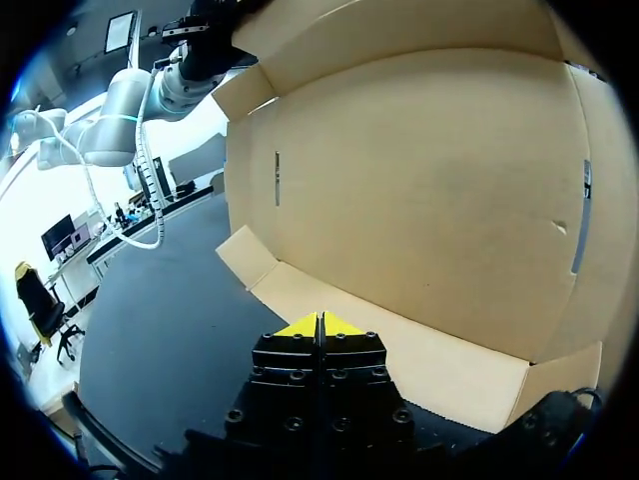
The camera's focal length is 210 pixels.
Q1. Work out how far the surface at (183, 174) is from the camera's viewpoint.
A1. Around 92.6 inches.

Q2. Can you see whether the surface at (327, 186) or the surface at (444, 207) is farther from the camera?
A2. The surface at (327, 186).

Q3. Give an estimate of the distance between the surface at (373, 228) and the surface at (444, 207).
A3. Around 1.5 inches.

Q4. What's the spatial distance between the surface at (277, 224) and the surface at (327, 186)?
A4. Around 2.5 inches.

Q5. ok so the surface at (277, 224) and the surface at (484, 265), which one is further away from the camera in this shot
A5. The surface at (277, 224).

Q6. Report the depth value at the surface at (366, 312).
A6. Around 4.6 inches.

